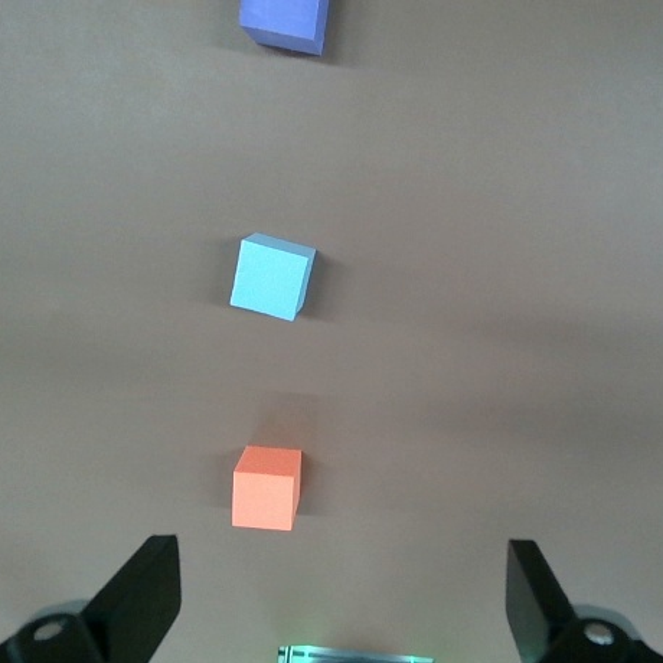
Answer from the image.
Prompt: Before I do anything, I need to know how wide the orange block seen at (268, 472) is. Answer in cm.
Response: The orange block seen at (268, 472) is roughly 6.4 cm across.

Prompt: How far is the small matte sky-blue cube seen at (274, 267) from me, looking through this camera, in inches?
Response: The distance between the lens and the small matte sky-blue cube seen at (274, 267) is 19.2 in.

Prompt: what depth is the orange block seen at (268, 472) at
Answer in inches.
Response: From the lens, the orange block seen at (268, 472) is about 22.0 in away.

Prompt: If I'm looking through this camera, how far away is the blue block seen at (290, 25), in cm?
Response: The z-distance from the camera to the blue block seen at (290, 25) is 43.1 cm.

